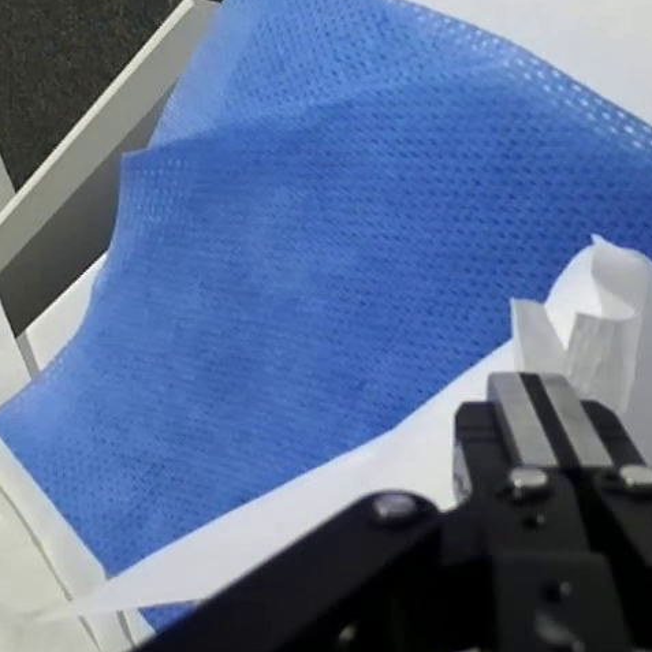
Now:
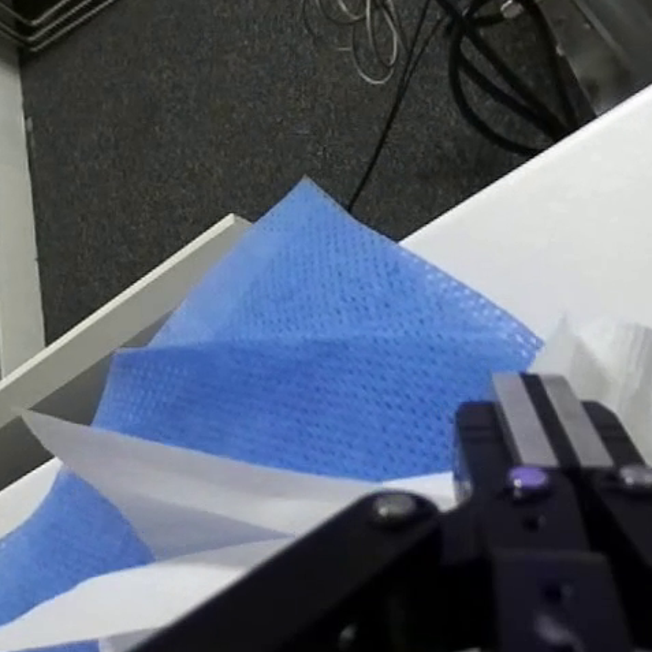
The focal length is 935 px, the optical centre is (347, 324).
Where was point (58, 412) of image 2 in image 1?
[71, 227]
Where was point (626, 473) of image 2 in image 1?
on the gripper
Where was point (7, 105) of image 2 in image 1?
out of view
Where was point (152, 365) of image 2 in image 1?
[161, 163]
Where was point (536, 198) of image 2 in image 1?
out of view
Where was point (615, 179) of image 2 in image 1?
out of view
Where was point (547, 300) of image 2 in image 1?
[539, 18]
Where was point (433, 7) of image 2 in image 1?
out of view
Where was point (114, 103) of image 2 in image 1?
out of view
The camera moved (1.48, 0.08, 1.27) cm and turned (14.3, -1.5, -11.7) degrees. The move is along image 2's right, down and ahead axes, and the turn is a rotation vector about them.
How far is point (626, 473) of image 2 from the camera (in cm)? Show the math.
Same point in image 1: it moves with the camera, so can't triangulate
Depth ≈ 12.9 cm
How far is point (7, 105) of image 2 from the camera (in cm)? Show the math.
Same point in image 1: out of view, so can't triangulate
Depth ≈ 224.5 cm
